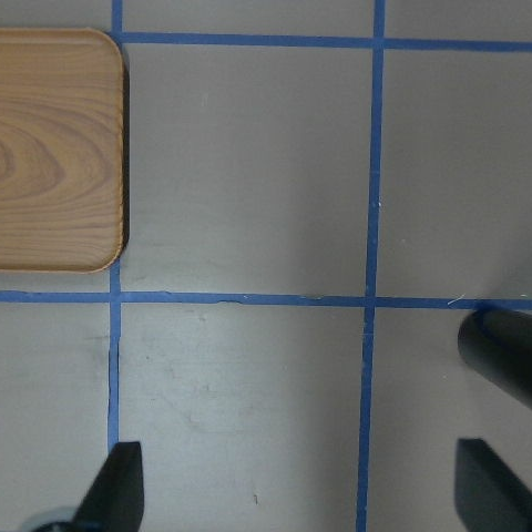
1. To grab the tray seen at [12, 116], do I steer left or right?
Left, no doubt.
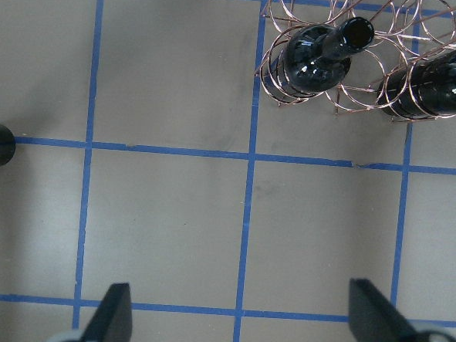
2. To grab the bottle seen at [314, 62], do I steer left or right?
Right, no doubt.
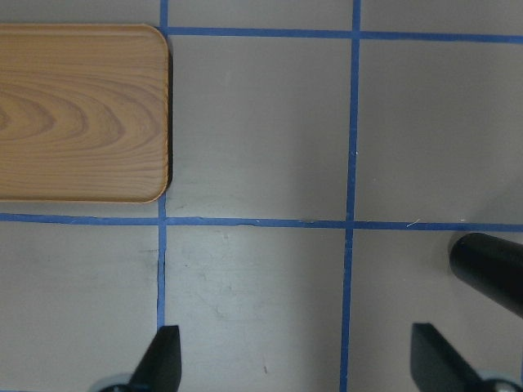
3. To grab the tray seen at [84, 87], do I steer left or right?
Left, no doubt.
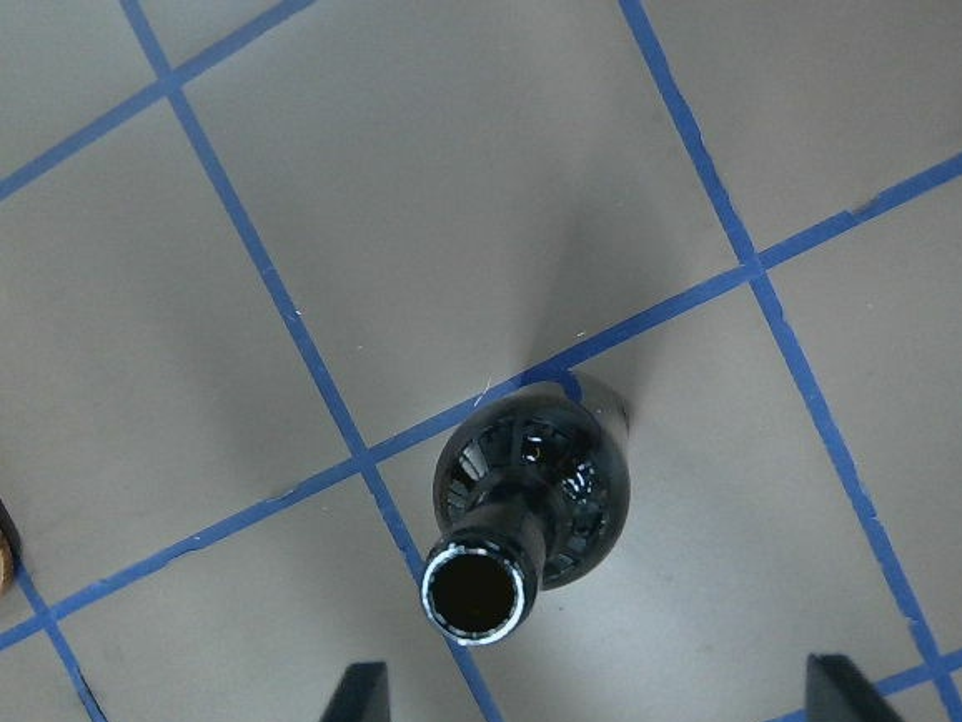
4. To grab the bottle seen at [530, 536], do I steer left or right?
Left, no doubt.
